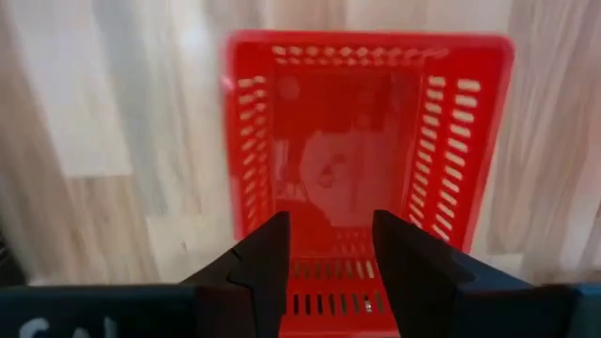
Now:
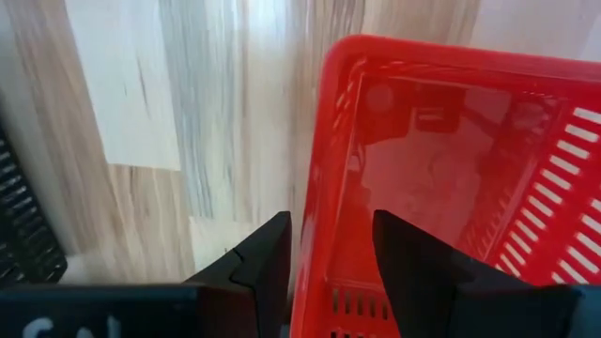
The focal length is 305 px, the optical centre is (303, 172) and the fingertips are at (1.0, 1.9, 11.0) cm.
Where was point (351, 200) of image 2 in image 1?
[283, 179]
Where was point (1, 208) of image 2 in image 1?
out of view
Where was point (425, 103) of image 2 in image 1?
[325, 87]
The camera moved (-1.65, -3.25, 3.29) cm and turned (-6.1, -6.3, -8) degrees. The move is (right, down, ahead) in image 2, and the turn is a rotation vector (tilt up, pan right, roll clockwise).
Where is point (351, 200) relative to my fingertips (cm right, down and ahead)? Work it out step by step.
Match in image 1: (283, 179)
Lens distortion: small
With the camera's turn undone = (283, 179) rotated by (6.1, 6.3, 8) degrees = (318, 146)
Disparity in y = 146 - 200 = -54 px
Pixels from centre = 146 - 172 = -26 px
Depth = (focal length · move down - pixels from centre · move ahead) / disparity = (305 · (-3.25) - (-26) · 3.29) / (-54) = (-991.25 - (-85.54)) / (-54) = -905.71 / (-54) = 16.8 cm
Right of the camera = (x - centre x) · depth / focal length = (351 - 303) · 16.8 / 305 = 2.6 cm
Down from the camera = (y - centre y) · depth / focal length = (200 - 172) · 16.8 / 305 = 1.5 cm
Offset = (right, down, depth) - fingertips = (2.6, 1.5, 16.8) - (1.0, 1.9, 11.0) = (1.6, -0.4, 5.8) cm
Between the fingers? no
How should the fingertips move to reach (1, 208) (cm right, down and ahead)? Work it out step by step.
Match in image 1: out of view, so can't triangulate
Depth by eye ≈ 16.3 cm
Right of the camera ≈ -16.3 cm
Down from the camera ≈ 2.0 cm
Offset = (right, down, depth) - fingertips = (-16.3, 2.0, 16.3) - (1.0, 1.9, 11.0) = (-17.3, 0.1, 5.3) cm
Between the fingers? no
